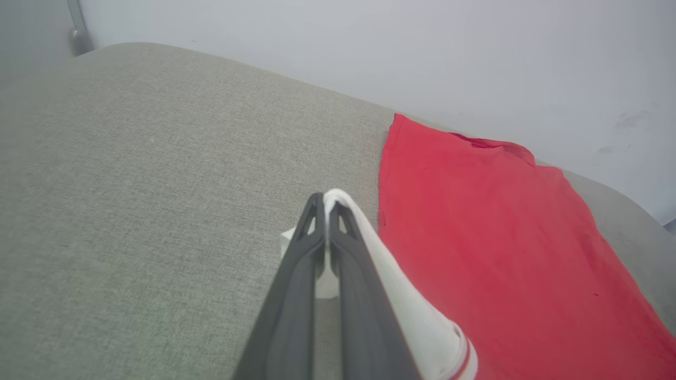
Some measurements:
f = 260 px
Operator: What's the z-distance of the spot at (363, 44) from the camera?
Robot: ~574 mm.
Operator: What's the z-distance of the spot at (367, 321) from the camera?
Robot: ~57 mm.
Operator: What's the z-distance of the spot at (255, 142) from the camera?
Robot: ~275 mm.
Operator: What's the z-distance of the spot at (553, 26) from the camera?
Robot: ~514 mm.
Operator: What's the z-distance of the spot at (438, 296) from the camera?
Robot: ~208 mm.
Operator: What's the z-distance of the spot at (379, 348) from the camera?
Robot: ~53 mm.
